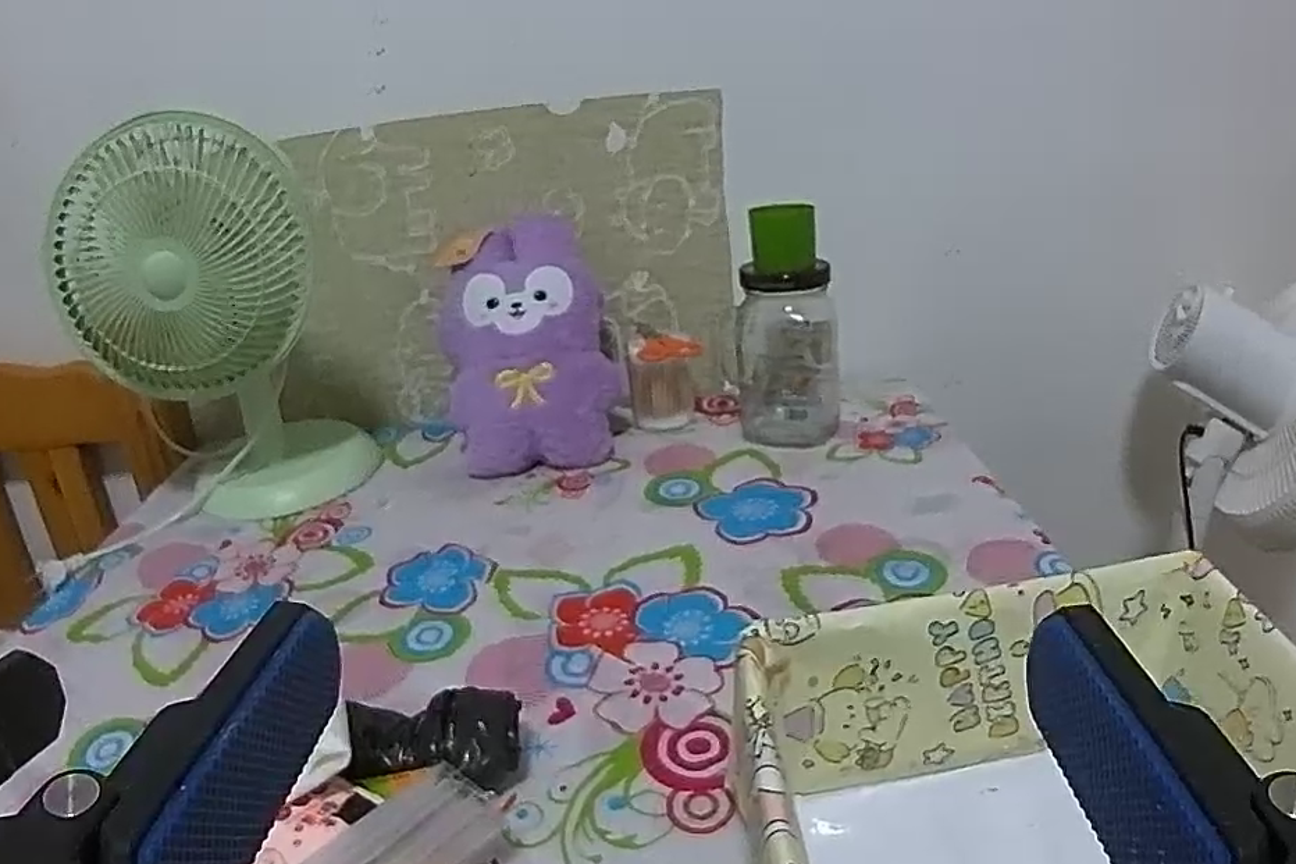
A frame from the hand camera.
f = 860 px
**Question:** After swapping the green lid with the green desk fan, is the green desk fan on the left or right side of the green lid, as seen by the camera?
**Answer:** Right.

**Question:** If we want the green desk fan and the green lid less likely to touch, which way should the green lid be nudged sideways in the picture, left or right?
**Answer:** Right.

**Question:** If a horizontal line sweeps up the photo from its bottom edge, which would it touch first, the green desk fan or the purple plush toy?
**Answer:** The purple plush toy.

